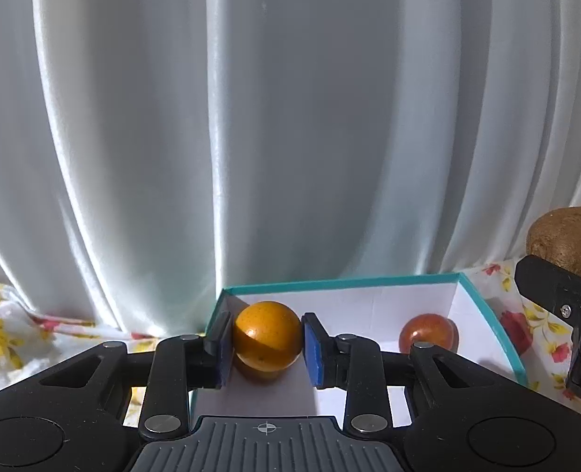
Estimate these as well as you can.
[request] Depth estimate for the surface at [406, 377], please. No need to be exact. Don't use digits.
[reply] Four inches
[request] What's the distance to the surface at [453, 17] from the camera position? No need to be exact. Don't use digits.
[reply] Twelve inches
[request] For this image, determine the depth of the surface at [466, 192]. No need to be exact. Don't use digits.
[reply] Eighteen inches
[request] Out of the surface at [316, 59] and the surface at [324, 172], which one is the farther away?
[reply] The surface at [324, 172]
